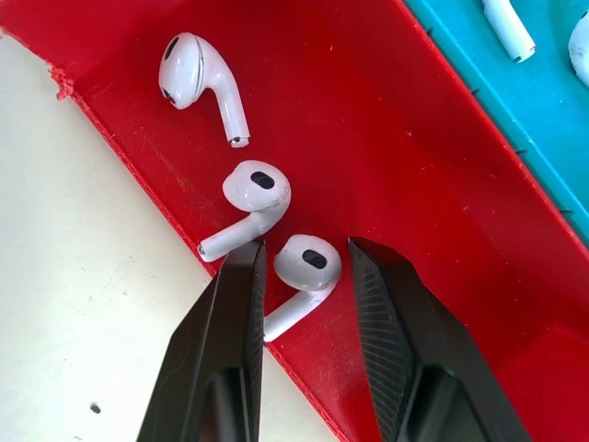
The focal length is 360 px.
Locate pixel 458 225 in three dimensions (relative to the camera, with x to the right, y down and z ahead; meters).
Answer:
(0.052, 0.001, 0.110)

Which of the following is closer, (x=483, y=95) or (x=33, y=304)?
(x=483, y=95)

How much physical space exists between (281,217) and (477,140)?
0.173 feet

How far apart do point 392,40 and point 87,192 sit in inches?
3.70

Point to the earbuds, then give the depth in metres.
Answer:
[303,268], 0.095 metres

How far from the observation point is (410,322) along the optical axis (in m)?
0.062

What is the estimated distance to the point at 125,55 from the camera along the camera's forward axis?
0.346ft

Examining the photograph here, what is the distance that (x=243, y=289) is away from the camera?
0.232ft

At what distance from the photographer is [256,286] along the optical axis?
2.89 inches

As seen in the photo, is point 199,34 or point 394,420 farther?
point 199,34

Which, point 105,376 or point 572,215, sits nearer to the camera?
point 572,215

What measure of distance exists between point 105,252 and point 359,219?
0.078 metres

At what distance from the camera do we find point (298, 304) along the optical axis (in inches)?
3.90

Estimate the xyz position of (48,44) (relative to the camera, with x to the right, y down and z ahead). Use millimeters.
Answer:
(-61, -45, 91)

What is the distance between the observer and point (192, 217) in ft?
0.351

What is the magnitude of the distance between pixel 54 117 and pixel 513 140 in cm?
12.2

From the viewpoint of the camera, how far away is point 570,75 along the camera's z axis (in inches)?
4.72

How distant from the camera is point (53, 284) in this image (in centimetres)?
11.0
